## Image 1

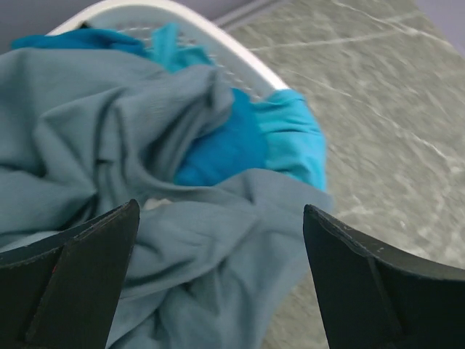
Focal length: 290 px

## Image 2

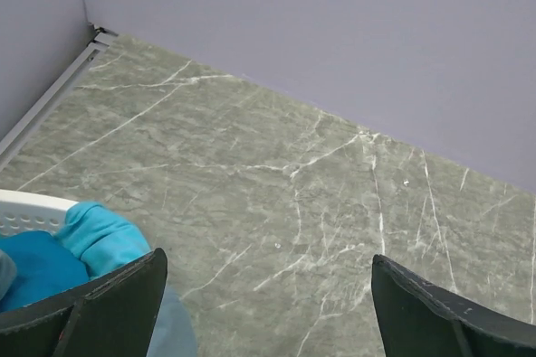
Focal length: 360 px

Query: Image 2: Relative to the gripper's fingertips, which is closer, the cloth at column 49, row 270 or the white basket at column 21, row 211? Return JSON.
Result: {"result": "cloth"}
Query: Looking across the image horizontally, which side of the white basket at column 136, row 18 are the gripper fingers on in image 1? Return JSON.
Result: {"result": "right"}
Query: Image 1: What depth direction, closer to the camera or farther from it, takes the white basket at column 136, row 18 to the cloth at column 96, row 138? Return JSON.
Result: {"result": "closer"}
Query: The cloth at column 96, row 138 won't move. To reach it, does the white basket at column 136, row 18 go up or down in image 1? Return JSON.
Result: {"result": "down"}
